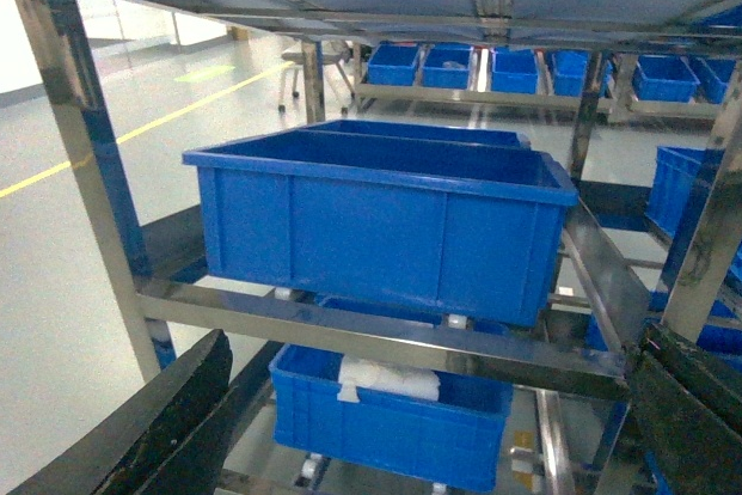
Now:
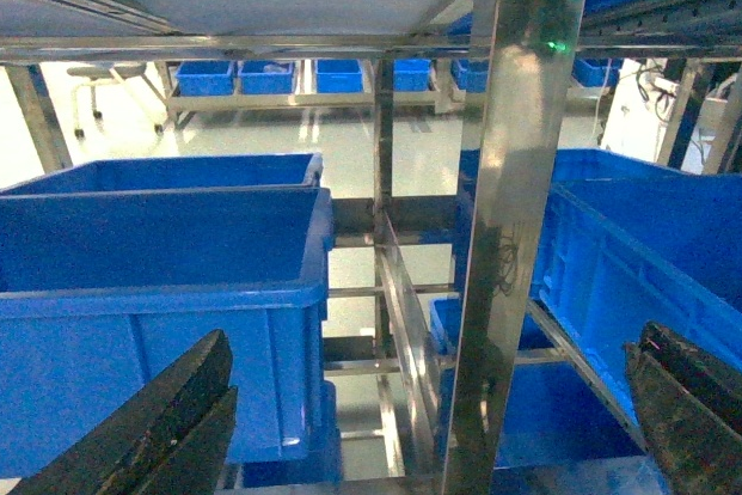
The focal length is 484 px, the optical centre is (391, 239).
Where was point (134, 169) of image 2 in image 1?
[368, 128]
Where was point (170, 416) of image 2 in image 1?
on the gripper
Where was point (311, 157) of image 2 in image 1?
[516, 134]
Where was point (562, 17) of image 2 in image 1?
out of view
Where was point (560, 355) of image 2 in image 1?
out of view
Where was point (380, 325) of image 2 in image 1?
hidden
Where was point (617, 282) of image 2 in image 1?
out of view
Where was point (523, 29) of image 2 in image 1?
out of view
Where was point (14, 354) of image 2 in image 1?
[365, 211]
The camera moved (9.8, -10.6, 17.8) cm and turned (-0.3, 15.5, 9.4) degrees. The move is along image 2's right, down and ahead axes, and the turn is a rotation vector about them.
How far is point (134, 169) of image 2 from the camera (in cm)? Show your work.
Match in image 1: (368, 128)
Lens distortion: small
With the camera's turn undone = (368, 128) rotated by (0.3, -15.5, -9.4) degrees = (213, 136)
Parallax in x = 213 - 134 = 79 px
Pixels from centre = 213 - 391 = -178 px
Depth = (focal length · move right - pixels from centre · move ahead) / parallax = (484 · 9.8 - (-178) · 17.8) / 79 = (4743.2 - (-3168.4)) / 79 = 7911.6 / 79 = 100.1 cm
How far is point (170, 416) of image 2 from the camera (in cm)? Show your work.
Match in image 1: it moves with the camera, so can't triangulate
Depth ≈ 7.5 cm
